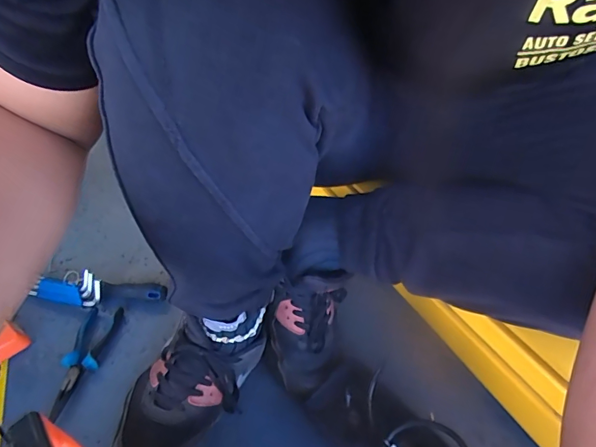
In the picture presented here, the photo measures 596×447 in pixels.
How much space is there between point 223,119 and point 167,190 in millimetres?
66

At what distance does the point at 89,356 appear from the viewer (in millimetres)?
534

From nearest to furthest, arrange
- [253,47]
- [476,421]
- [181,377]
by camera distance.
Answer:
[253,47] → [181,377] → [476,421]

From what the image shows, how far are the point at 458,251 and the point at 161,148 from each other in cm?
27.3

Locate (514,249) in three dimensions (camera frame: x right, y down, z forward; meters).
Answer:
(0.180, 0.022, 0.338)

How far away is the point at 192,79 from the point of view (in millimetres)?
202

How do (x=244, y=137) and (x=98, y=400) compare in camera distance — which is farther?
(x=98, y=400)

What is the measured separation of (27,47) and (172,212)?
0.12 meters

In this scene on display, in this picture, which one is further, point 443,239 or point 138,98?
point 443,239

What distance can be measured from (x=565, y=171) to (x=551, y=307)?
4.45 inches

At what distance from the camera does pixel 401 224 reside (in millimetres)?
399

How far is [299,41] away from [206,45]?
51mm

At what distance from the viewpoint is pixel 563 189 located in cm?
33.2

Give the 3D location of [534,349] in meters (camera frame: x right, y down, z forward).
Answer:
(0.217, 0.116, 0.374)

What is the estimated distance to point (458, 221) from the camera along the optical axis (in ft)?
1.23

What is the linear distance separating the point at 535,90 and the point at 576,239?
158 millimetres

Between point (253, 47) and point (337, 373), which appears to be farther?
point (337, 373)

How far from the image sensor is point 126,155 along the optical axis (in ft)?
0.82

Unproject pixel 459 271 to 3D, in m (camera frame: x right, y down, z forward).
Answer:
(0.147, 0.044, 0.370)

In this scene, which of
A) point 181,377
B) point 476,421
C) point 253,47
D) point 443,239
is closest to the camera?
point 253,47

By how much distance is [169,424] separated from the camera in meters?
0.42

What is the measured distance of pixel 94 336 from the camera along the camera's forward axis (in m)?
0.57

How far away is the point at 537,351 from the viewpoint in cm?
37.1
